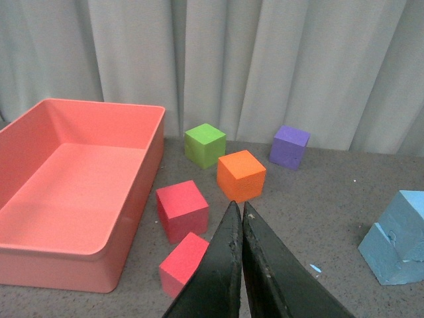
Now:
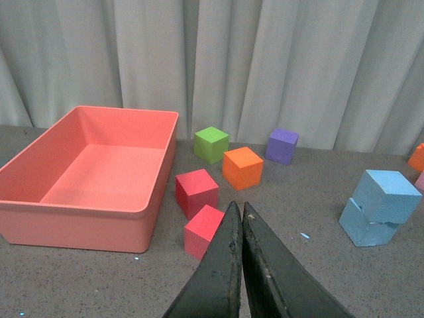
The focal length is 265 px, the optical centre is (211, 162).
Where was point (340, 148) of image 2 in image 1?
[358, 148]
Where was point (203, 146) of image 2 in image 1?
[195, 147]
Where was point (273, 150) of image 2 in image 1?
[278, 152]
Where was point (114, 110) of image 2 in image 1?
[89, 104]
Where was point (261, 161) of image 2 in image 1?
[263, 169]
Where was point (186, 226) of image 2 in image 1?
[162, 265]
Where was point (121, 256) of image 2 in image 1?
[82, 296]
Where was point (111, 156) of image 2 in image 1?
[88, 158]
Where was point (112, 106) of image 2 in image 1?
[88, 98]
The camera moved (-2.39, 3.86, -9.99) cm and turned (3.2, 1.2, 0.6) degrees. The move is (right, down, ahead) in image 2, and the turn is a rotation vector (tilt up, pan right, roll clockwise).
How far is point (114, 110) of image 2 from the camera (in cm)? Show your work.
In image 1: (89, 104)
Lens distortion: small
Corrected for the turn = (89, 104) rotated by (-3.2, -1.2, -0.6) degrees = (83, 120)
Shift in x = 83 - 114 = -31 px
Pixels from centre = 83 - 211 = -128 px
Depth = (focal length * move right - pixels from centre * move ahead) / shift = (265 * (-2.39) - (-128) * (-9.99)) / (-31) = (-633.35 - 1278.72) / (-31) = -1912.07 / (-31) = 61.7 cm
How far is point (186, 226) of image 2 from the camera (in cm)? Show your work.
In image 1: (162, 265)
Lens distortion: small
Corrected for the turn = (162, 265) rotated by (-3.2, -1.2, -0.6) degrees = (156, 283)
Shift in y = 283 - 226 = 57 px
Pixels from centre = 283 - 162 = 121 px
Depth = (focal length * move down - pixels from centre * move ahead) / shift = (265 * 3.86 - 121 * (-9.99)) / 57 = (1022.9 - (-1208.79)) / 57 = 2231.69 / 57 = 39.2 cm
